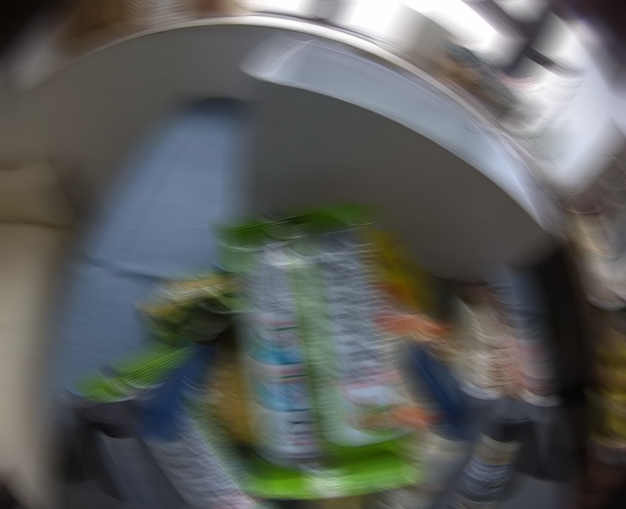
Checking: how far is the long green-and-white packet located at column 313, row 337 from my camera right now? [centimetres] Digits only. 10.2
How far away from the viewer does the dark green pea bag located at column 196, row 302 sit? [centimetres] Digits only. 10.9
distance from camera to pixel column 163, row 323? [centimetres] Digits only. 10.7
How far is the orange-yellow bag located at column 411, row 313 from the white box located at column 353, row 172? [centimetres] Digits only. 8.6
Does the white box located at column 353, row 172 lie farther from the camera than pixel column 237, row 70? no
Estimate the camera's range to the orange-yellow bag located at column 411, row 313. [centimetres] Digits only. 12.9
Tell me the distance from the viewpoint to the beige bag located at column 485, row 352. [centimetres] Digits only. 11.7
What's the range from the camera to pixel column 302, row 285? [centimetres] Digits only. 11.0
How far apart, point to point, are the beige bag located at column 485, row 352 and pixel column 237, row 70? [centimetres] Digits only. 42.3
